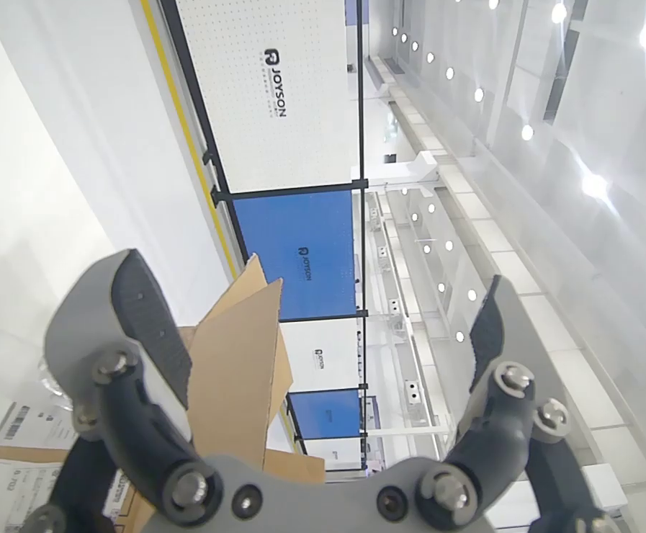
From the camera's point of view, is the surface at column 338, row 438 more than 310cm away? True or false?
True.
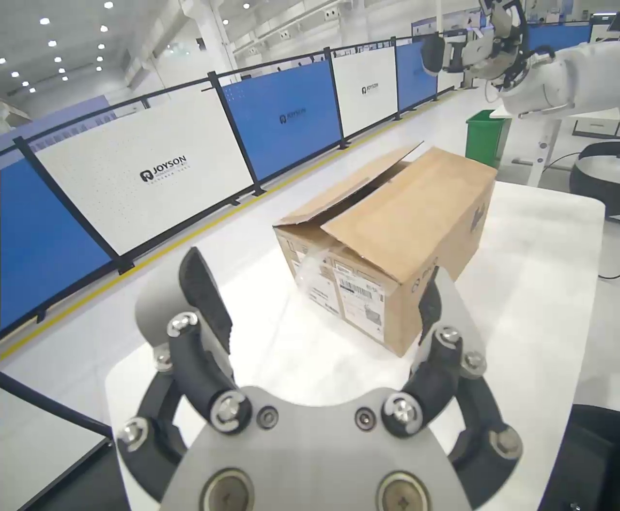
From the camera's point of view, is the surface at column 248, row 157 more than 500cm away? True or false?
False.
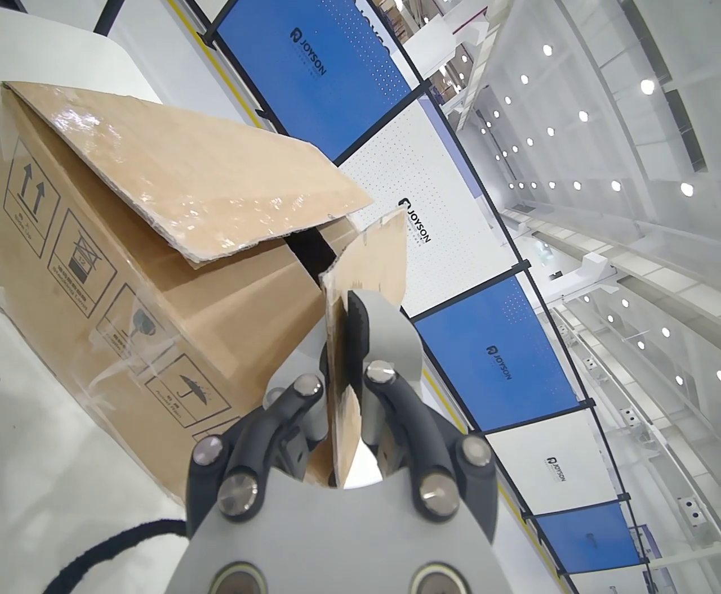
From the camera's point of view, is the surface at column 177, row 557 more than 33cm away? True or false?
False.
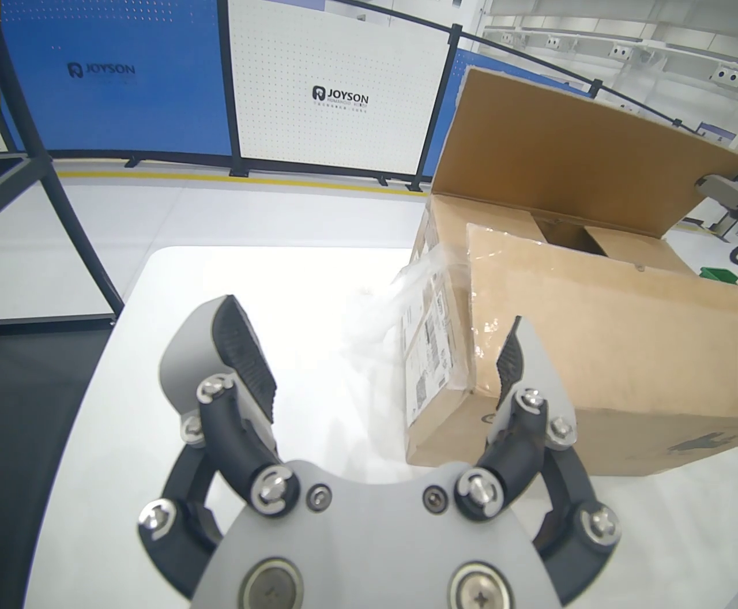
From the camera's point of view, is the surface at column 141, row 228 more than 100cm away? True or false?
True.
